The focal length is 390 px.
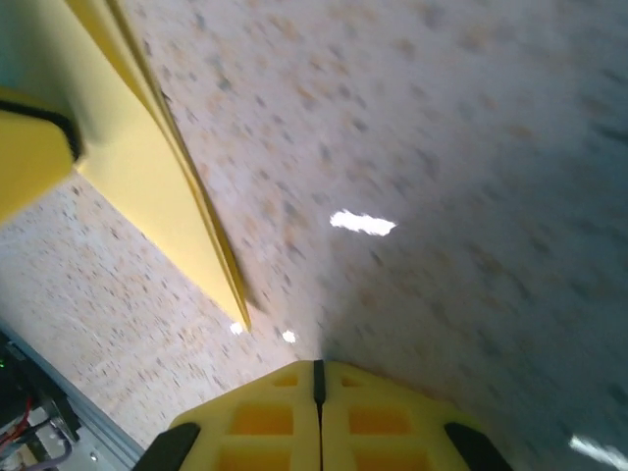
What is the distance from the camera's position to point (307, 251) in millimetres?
82

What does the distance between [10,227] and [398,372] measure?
0.799 ft

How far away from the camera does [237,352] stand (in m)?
0.12

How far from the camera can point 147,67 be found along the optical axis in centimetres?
8.8

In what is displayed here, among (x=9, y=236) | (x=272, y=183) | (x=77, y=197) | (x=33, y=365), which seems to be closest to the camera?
(x=272, y=183)

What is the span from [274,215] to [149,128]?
41mm

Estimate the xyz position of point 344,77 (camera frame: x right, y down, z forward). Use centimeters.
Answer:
(0.5, -2.6, 6.0)

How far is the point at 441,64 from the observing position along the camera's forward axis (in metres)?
0.05

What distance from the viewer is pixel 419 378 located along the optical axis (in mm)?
78

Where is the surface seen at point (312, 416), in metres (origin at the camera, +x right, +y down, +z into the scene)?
(0.000, 0.030, 0.064)

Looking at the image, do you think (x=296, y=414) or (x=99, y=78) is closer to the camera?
(x=296, y=414)

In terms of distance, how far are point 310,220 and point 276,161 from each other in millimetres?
14

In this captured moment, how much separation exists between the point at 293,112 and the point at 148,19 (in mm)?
42

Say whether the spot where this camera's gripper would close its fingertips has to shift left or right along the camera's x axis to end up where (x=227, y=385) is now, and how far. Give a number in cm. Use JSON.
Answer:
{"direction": "left", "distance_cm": 3.2}

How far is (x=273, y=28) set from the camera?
64 mm

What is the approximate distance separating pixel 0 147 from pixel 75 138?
3.3 centimetres

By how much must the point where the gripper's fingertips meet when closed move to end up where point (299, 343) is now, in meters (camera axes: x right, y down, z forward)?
(-0.005, -0.008, 0.004)

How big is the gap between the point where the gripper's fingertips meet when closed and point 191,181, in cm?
5.8

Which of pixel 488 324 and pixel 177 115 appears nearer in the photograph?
pixel 488 324

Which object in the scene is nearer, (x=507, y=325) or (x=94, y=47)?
(x=507, y=325)

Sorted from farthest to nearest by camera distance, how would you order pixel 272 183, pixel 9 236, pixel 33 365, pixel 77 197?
1. pixel 33 365
2. pixel 9 236
3. pixel 77 197
4. pixel 272 183

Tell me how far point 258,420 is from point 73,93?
10.5 cm

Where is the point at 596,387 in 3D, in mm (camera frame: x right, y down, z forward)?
(42, 22, 57)

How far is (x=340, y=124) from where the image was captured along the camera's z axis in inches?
2.53

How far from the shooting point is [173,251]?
0.12m

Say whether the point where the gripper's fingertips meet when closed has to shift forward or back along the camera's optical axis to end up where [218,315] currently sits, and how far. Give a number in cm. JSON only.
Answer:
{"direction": "forward", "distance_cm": 2.4}

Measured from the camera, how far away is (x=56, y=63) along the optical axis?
0.11 m
